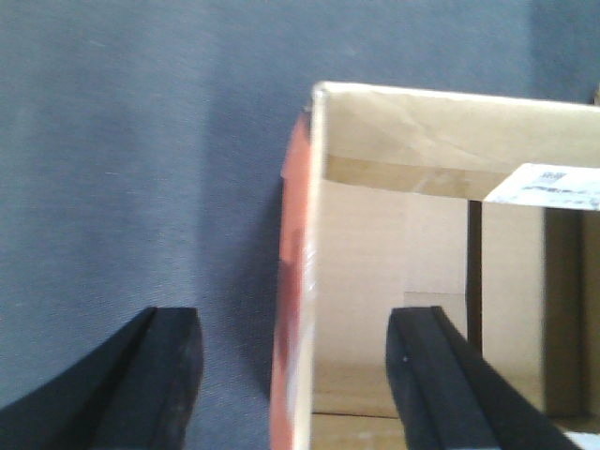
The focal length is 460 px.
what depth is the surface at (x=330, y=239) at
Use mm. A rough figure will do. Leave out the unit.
300

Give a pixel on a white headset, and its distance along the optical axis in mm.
not in the image

